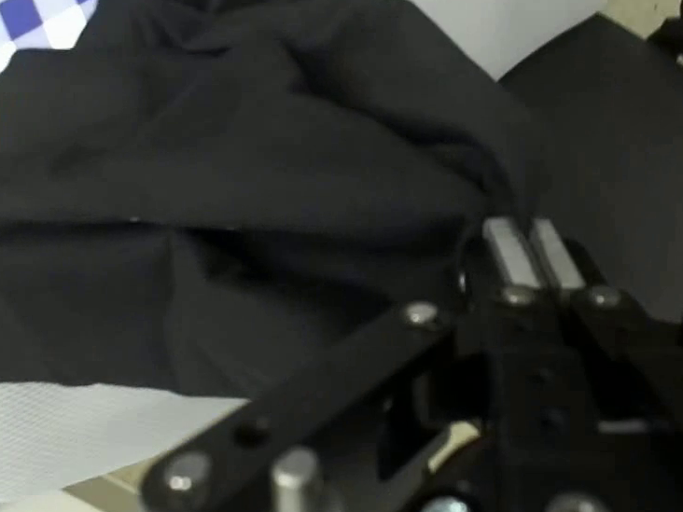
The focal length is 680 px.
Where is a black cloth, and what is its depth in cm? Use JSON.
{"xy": [235, 169], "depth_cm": 19.5}
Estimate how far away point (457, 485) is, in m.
0.087
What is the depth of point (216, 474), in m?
0.085
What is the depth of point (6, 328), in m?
0.220
